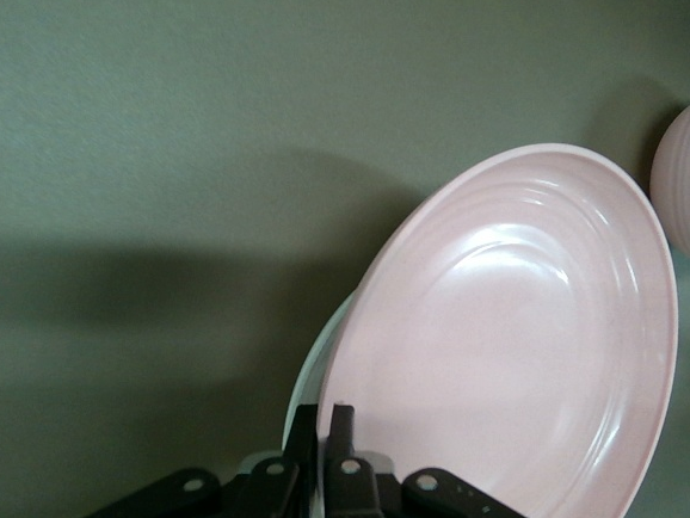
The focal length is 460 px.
* **the pink plate at [516, 338] z distance from camera (centimeters):** 19.2
* **proximity winner point [650, 506] vs the green plate at [309, 378]:** green plate at [309, 378]
* **point [581, 312] depth estimate (centimeters):** 20.1
* **point [575, 152] vs point [65, 394] nearer:** point [575, 152]
* **depth reading for point [289, 30] (centimeters):** 20.4
* **point [561, 283] depth (from camera) (centimeters):** 19.4
* **point [199, 263] z distance from camera (centimeters):** 19.9
